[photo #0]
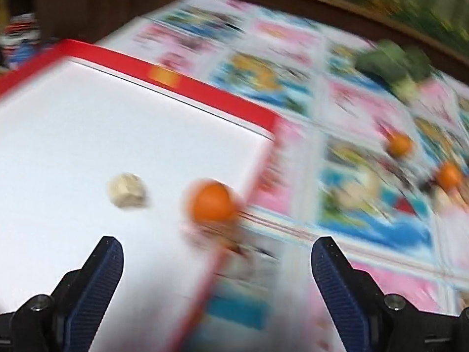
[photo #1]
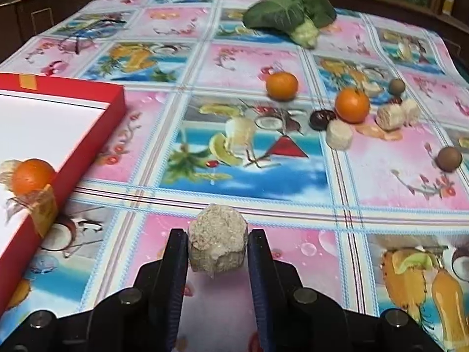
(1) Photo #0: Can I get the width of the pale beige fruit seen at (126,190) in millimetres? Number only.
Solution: 28
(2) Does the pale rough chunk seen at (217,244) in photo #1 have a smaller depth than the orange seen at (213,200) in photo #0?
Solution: yes
